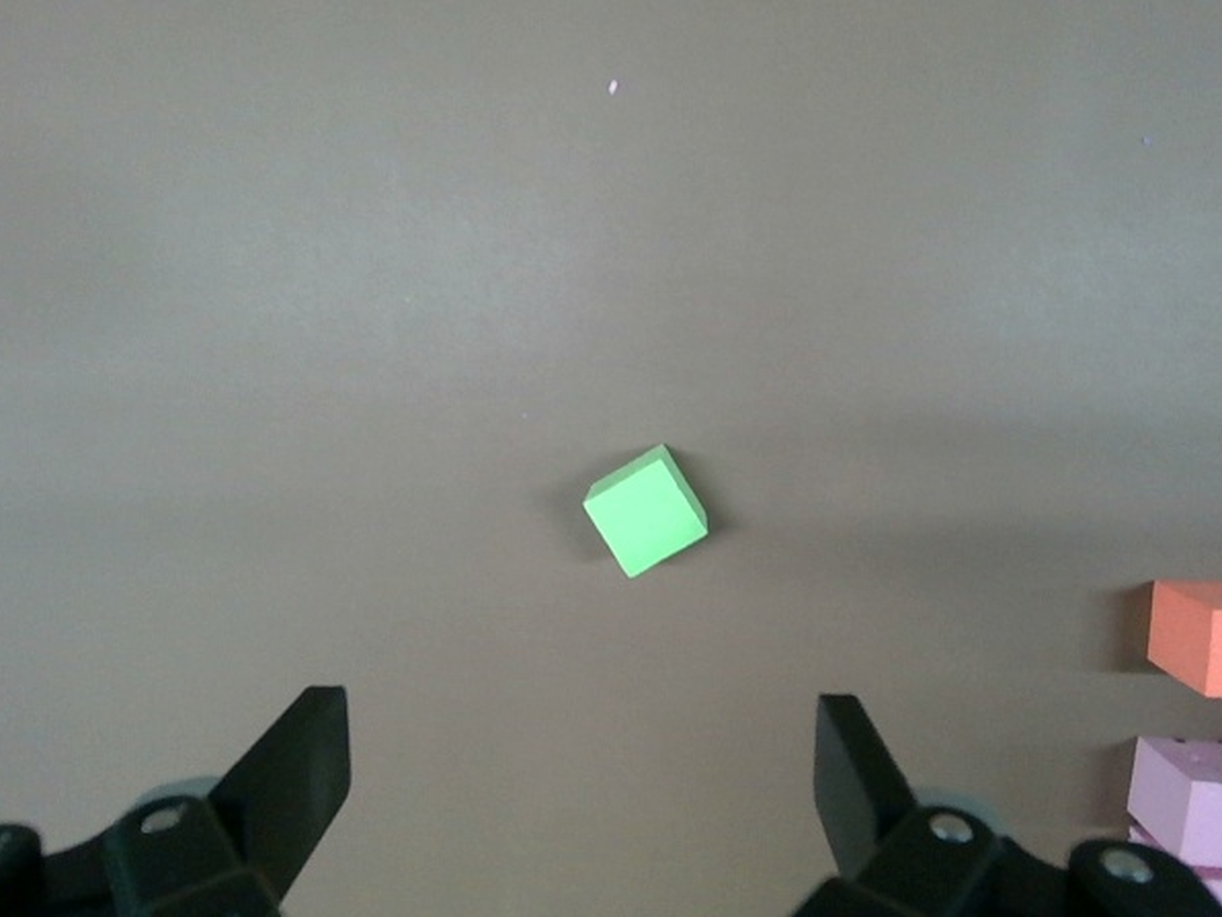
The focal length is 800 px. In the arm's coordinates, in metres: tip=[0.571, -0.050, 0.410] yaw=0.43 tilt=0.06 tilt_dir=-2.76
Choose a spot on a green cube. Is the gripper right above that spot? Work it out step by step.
Green cube: at (648, 515)
Spot straight below the gripper: (654, 481)
Error right in the picture ≈ -0.005 m
Error up in the picture ≈ -0.022 m
Picture right, in the arm's axes = (cos(yaw), sin(yaw)) = (cos(0.43), sin(0.43)) = (0.909, 0.417)
Picture up, in the arm's axes = (-sin(yaw), cos(yaw)) = (-0.417, 0.909)
Move = error right × picture right + error up × picture up = -0.005 × (0.909, 0.417) + (-0.022) × (-0.417, 0.909) = (0.005, -0.022) m
Target = tip + move = (0.571, -0.050) + (0.005, -0.022) = (0.576, -0.072) m
Length of the move = √(0.005² + (-0.022)²) = 0.023 m
Lined up (within 0.02 m)? 0.023 ≥ 0.02, so no
